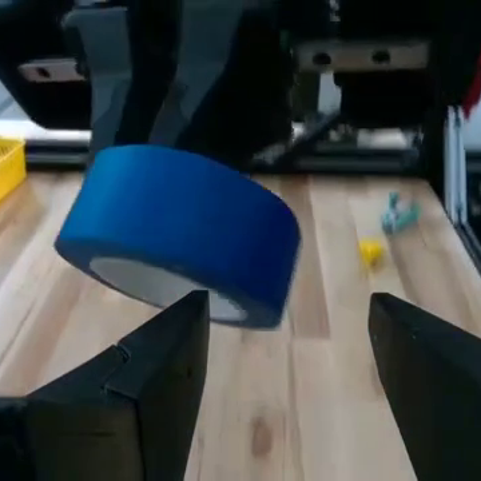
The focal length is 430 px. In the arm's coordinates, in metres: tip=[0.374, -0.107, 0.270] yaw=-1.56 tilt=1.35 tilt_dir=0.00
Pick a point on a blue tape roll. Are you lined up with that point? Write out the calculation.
Blue tape roll: pixel (181, 235)
Going straight down, the gripper lands at: (292, 320)
Gap right in the picture ≈ -0.027 m
Gap up in the picture ≈ -0.004 m
Picture right, in the arm's axes = (cos(yaw), sin(yaw)) = (cos(-1.56), sin(-1.56)) = (0.011, -1.000)
Picture up, in the arm's axes = (-sin(yaw), cos(yaw)) = (1.000, 0.011)
Move = gap right × picture right + gap up × picture up = -0.027 × (0.011, -1.000) + (-0.004) × (1.000, 0.011) = (-0.004, 0.027) m
Goal = tip + move = (0.374, -0.107) + (-0.004, 0.027) = (0.370, -0.080) m
Length of the move = √((-0.004)² + 0.027²) = 0.027 m
Lined up (within 0.02 m)? 0.027 ≥ 0.02, so no
